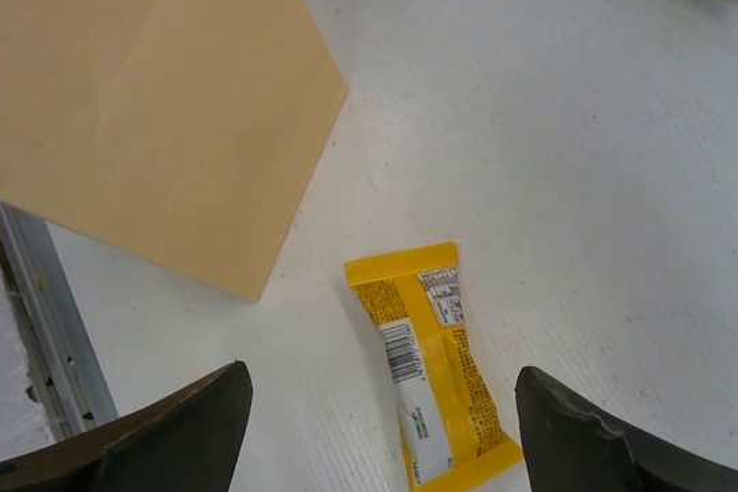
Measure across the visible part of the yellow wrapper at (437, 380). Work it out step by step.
Real size ≈ 13.4 cm
Edges: (397, 253), (472, 489)
Apparent size = sqrt((472 - 397)^2 + (489 - 253)^2) = 248 px
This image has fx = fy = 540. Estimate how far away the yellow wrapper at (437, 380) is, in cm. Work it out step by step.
Depth = focal length * real size / apparent size = 540 * 13.4 / 248 = 29.2 cm
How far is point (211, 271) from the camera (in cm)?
27.6
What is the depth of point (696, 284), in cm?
29.1
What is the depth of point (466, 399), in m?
0.278
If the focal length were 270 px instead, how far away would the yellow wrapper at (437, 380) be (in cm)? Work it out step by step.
Depth = focal length * real size / apparent size = 270 * 13.4 / 248 = 14.6 cm
